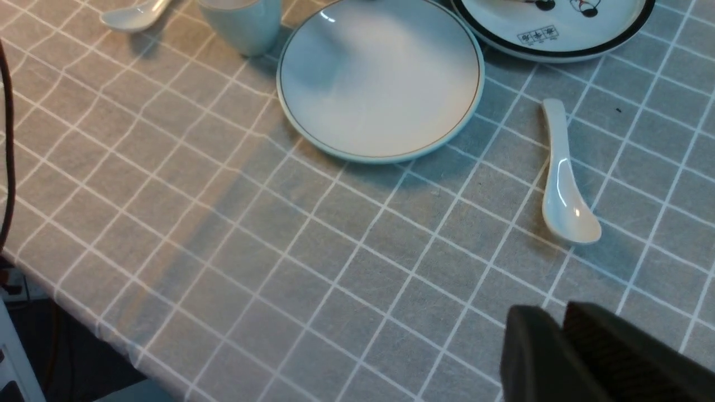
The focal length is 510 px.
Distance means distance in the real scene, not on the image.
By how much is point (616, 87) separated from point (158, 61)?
0.43 m

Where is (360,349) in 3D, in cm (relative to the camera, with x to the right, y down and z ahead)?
(-0.5, 10.5, 38.1)

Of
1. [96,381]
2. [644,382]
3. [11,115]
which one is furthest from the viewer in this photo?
[96,381]

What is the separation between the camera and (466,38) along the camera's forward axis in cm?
46.1

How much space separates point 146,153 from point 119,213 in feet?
0.19

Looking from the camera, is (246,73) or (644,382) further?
(246,73)

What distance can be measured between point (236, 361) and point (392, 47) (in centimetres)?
30.8

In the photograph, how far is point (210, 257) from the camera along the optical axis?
414mm

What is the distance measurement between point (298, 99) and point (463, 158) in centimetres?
15.6

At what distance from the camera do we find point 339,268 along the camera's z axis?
0.41 metres

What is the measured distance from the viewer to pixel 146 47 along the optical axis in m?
0.50

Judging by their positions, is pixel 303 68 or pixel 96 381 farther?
pixel 96 381

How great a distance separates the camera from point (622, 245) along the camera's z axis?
0.40 meters

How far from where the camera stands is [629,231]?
1.334ft

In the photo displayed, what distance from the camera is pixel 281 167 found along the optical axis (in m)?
0.44

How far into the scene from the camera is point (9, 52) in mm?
505

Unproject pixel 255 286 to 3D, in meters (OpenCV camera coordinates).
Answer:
(-0.089, 0.060, 0.404)

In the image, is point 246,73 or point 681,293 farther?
point 246,73

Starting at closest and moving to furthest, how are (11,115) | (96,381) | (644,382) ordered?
1. (644,382)
2. (11,115)
3. (96,381)

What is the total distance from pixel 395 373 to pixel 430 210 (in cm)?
13.3

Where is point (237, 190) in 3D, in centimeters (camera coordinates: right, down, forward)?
(-11.2, -1.7, 43.6)

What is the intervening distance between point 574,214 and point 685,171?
107mm

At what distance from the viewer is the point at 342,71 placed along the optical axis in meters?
0.47
